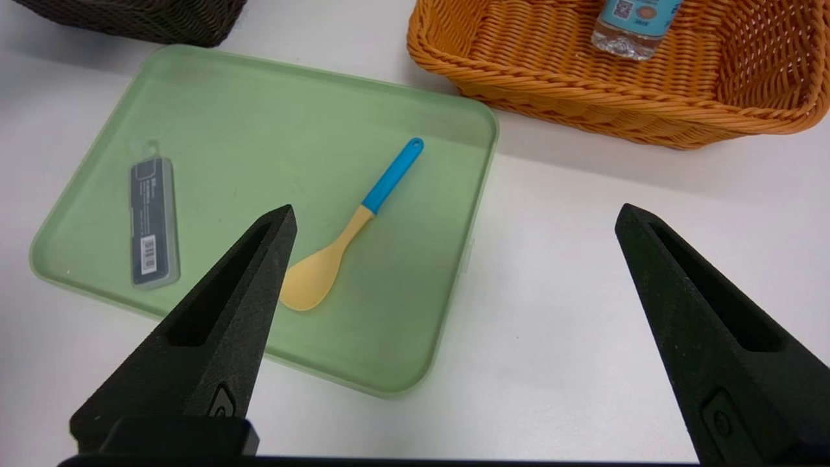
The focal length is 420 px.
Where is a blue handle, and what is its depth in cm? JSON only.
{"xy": [410, 151], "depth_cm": 36.5}
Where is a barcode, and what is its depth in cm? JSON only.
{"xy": [148, 240], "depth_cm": 36.6}
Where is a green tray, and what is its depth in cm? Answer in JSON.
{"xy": [277, 133], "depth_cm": 41.0}
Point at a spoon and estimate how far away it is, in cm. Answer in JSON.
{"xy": [312, 274], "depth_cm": 34.9}
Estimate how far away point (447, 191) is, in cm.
37.0
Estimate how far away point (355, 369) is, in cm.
32.6
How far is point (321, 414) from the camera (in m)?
0.318
